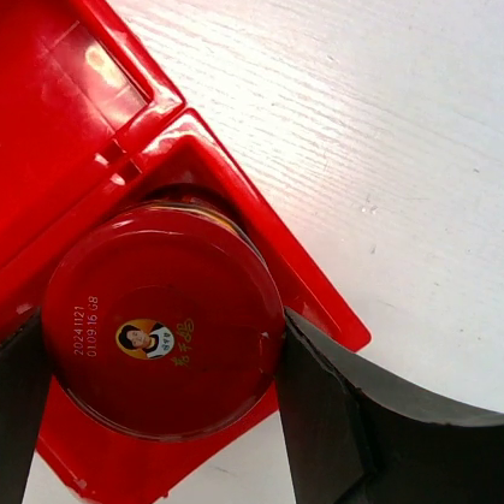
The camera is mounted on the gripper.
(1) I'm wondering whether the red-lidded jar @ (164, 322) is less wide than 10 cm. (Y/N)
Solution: Y
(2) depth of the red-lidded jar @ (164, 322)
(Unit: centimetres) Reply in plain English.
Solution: The camera is separated from the red-lidded jar @ (164, 322) by 12.3 cm.
